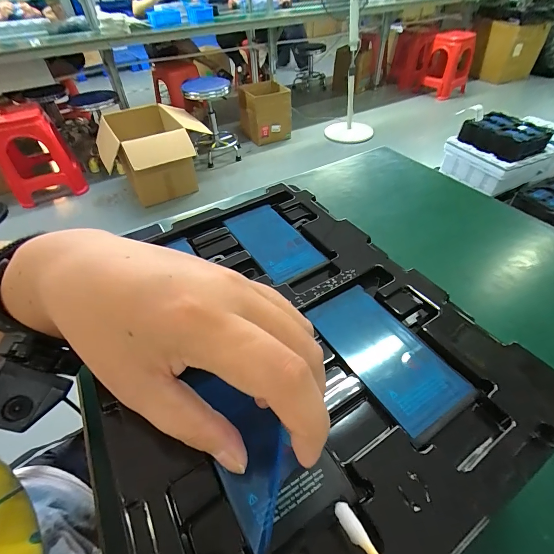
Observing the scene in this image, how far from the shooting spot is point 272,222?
281 millimetres

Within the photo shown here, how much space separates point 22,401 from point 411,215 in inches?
19.57

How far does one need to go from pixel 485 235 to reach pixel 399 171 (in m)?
0.184

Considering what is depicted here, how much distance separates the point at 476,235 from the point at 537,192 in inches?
38.15

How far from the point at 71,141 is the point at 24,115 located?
631mm

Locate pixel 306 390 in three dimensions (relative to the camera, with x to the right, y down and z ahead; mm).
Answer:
(10, 37, 100)

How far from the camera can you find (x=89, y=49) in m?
1.930

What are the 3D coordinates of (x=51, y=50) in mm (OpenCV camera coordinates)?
(-1384, -1387, 1887)

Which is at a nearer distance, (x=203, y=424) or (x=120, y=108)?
(x=203, y=424)

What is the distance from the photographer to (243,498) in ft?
0.449

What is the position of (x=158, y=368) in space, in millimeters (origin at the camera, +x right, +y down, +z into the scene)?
(-47, 36, 122)

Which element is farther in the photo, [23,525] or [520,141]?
[520,141]

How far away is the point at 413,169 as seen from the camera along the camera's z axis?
551 mm

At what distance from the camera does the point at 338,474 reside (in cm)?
14.1

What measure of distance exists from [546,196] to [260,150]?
1947 millimetres

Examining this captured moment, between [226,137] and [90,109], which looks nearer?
[90,109]

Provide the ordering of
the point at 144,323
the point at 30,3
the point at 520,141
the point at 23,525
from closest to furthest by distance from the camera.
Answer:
the point at 144,323 → the point at 23,525 → the point at 520,141 → the point at 30,3

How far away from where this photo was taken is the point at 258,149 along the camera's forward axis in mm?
2471

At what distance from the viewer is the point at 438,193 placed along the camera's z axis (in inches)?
19.61

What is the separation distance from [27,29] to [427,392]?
2.846 meters

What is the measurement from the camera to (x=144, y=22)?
1871 millimetres

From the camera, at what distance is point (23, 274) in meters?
0.148

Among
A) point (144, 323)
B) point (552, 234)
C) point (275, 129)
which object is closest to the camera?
point (144, 323)
